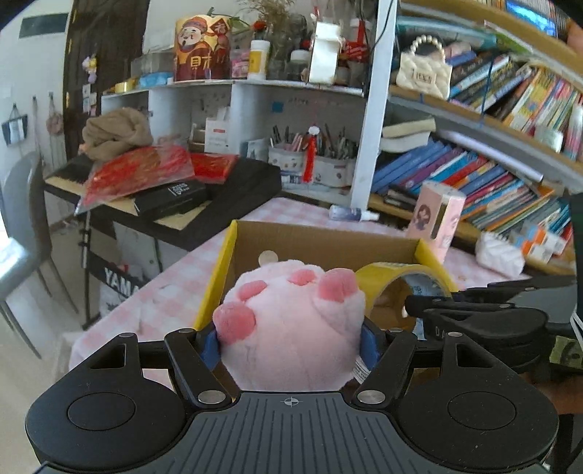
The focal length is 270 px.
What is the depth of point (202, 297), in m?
0.356
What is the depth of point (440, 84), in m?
0.441
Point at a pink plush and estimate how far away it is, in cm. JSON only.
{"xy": [288, 323], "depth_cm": 10.8}
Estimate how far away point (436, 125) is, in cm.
57.4
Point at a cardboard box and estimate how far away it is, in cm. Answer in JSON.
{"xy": [328, 249], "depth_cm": 32.8}
